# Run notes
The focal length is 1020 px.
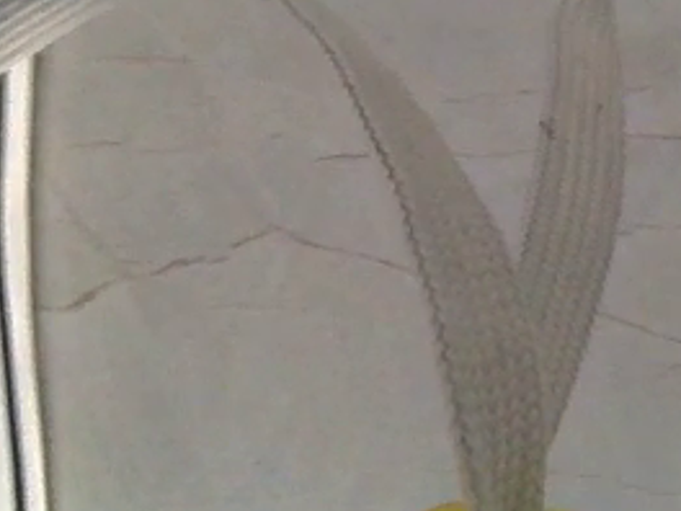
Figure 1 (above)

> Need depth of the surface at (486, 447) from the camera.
9.1 centimeters
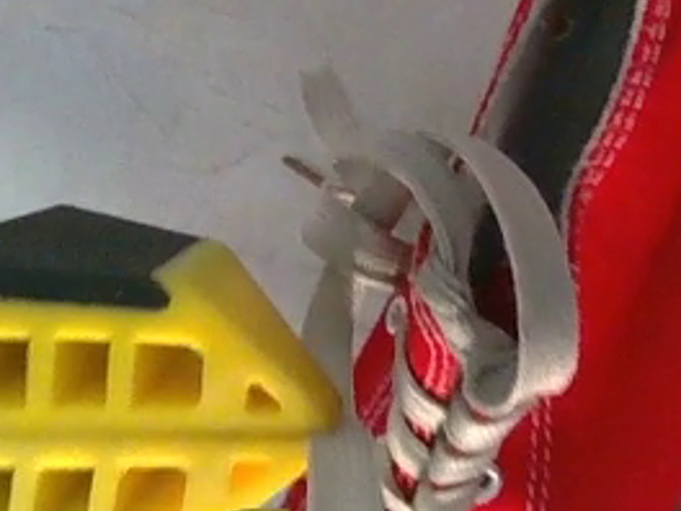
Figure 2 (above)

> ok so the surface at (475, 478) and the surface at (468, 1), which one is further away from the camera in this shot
The surface at (468, 1)
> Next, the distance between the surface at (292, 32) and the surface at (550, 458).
15.2 centimeters
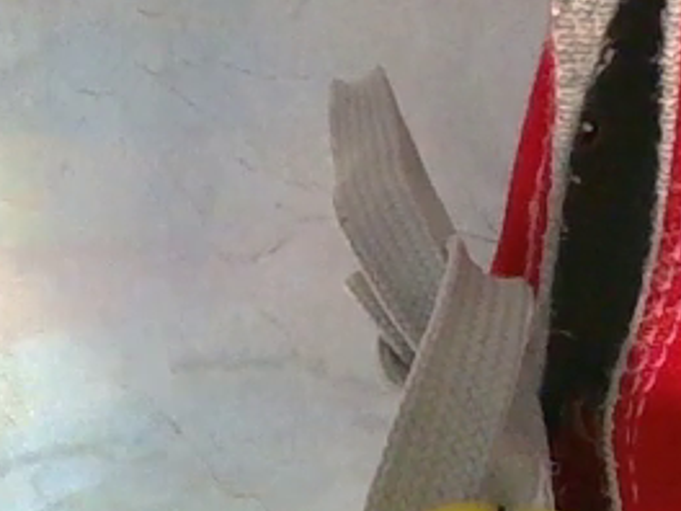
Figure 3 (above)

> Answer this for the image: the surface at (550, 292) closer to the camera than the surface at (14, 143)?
Yes
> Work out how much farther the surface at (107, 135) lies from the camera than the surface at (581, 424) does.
21.6 centimeters
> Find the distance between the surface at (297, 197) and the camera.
25.0 centimeters
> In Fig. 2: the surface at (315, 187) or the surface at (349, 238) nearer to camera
The surface at (349, 238)
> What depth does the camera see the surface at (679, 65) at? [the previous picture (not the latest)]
15.8 centimeters
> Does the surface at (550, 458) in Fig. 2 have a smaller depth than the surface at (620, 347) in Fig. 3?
No
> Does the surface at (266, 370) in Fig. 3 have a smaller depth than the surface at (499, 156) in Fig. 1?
No
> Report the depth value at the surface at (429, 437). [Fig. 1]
19.0 centimeters
